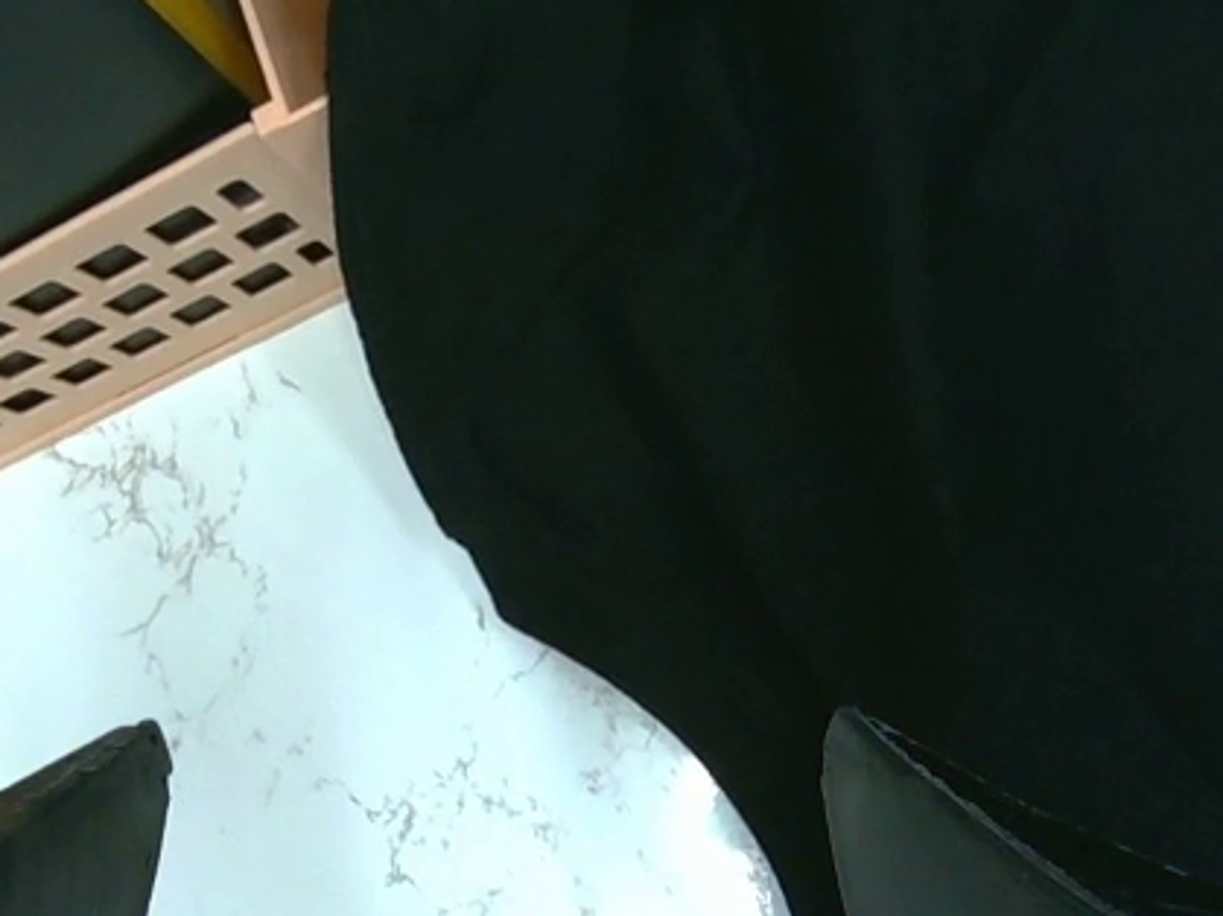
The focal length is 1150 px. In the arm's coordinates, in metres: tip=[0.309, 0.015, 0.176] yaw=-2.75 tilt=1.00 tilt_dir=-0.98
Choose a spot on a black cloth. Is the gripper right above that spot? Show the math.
Black cloth: at (885, 301)
Where the gripper would land: (682, 725)
Error right in the picture ≈ 0.055 m
Error up in the picture ≈ 0.101 m
Picture right, in the arm's axes = (cos(yaw), sin(yaw)) = (cos(-2.75), sin(-2.75)) = (-0.924, -0.382)
Picture up, in the arm's axes = (-sin(yaw), cos(yaw)) = (0.382, -0.924)
Move = error right * picture right + error up * picture up = 0.055 * (-0.924, -0.382) + 0.101 * (0.382, -0.924) = (-0.012, -0.114) m
New position = tip + move = (0.309, 0.015) + (-0.012, -0.114) = (0.297, -0.099) m
Length of the move = sqrt((-0.012)^2 + (-0.114)^2) = 0.115 m
Lined up (within 0.02 m)? 0.115 >= 0.02, so no
